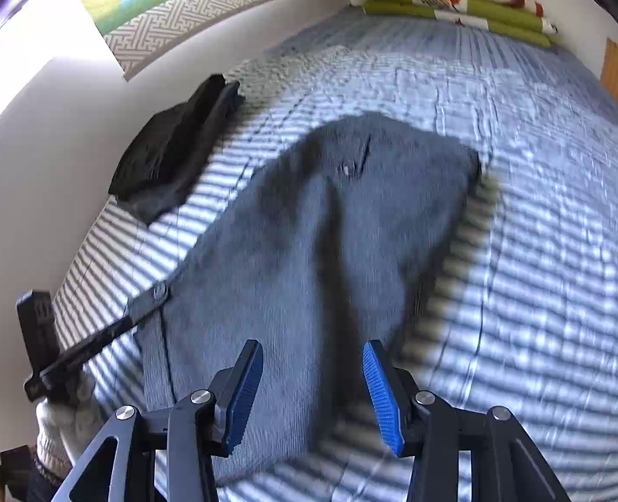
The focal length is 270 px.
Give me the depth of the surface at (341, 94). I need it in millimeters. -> 422
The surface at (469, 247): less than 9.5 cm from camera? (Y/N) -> N
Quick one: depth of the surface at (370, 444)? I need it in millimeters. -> 168
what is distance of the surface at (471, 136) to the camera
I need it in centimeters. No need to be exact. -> 30
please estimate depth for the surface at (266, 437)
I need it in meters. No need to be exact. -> 0.16
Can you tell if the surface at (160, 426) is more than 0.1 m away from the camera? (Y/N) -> N
